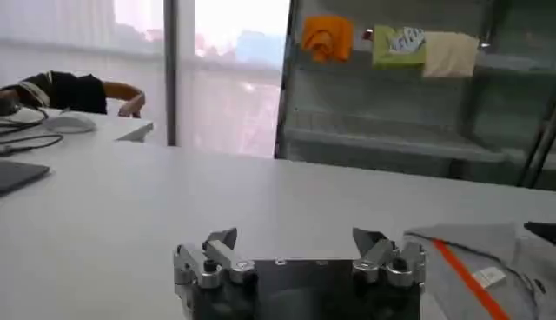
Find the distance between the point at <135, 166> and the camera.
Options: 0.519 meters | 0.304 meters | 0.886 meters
0.519 meters
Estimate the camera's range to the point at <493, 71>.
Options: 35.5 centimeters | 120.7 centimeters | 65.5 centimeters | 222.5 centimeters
120.7 centimeters
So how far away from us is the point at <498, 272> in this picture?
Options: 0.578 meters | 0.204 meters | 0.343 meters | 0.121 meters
0.343 meters
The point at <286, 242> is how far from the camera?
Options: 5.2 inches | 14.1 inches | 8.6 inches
14.1 inches
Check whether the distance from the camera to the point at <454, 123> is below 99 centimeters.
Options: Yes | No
No
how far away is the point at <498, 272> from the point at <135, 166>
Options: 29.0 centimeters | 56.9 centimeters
56.9 centimeters
